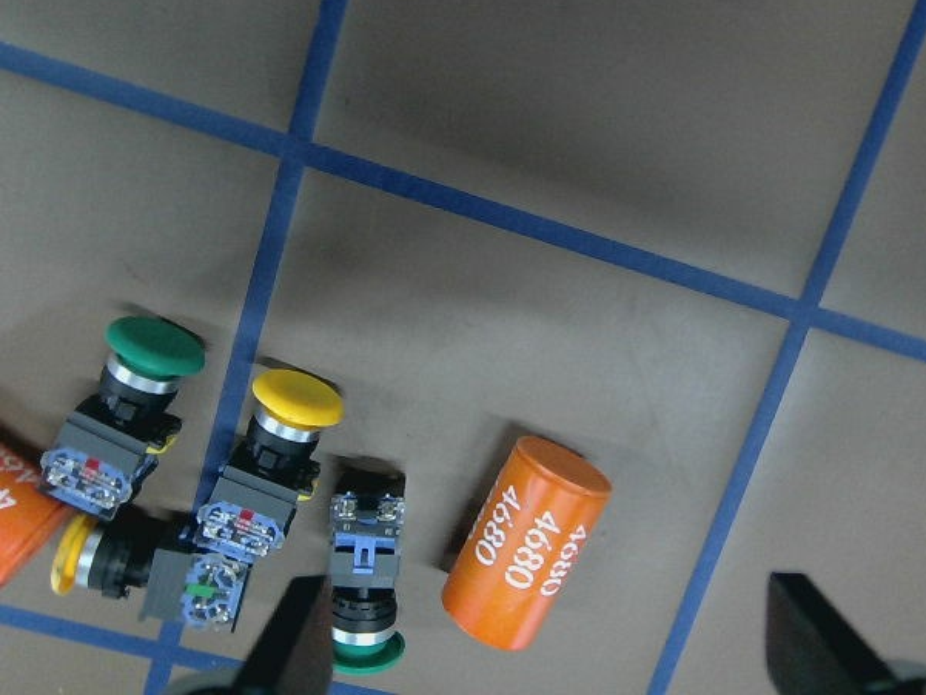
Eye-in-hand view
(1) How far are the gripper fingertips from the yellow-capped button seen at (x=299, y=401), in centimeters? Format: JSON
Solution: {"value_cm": 15.8}
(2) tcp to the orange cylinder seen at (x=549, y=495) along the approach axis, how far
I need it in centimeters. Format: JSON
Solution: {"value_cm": 12.7}
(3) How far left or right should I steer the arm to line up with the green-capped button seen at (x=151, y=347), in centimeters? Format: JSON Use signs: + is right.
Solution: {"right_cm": -14.7}
